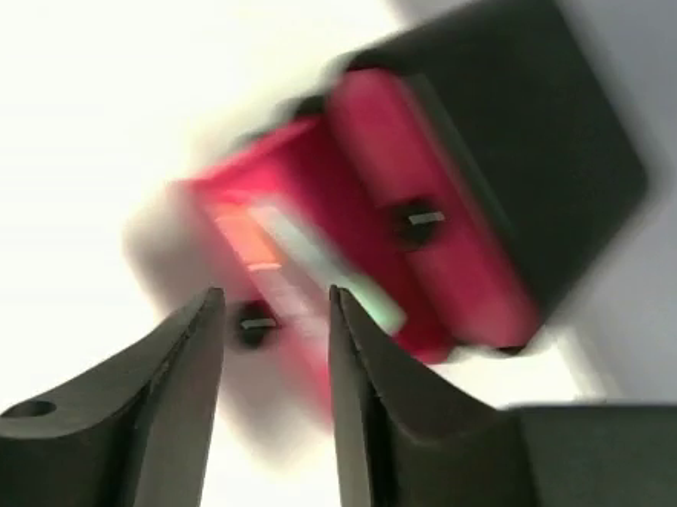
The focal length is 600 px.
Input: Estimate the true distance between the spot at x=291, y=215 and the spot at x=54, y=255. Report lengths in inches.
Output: 5.9
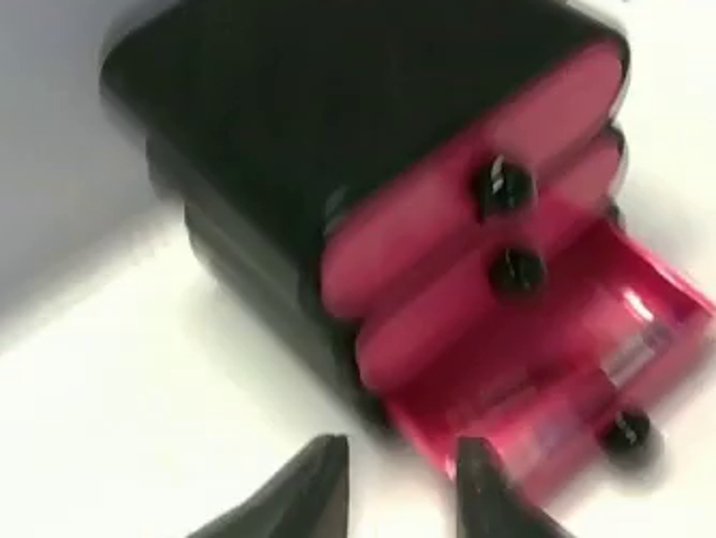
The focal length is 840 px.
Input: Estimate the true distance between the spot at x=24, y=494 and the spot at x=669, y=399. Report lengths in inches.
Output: 15.2
